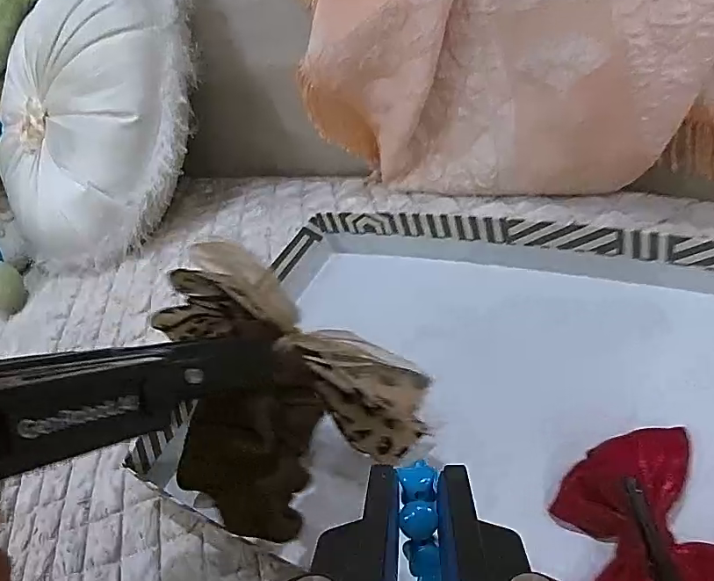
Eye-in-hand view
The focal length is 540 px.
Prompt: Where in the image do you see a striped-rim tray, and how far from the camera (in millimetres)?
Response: x=577, y=236, 294 millimeters

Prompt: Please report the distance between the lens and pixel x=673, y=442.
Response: approximately 197 millimeters

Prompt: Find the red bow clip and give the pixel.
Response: x=647, y=513

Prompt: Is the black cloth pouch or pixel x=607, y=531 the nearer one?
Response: I don't see any black cloth pouch in this image.

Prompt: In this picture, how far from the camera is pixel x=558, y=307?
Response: approximately 296 millimeters

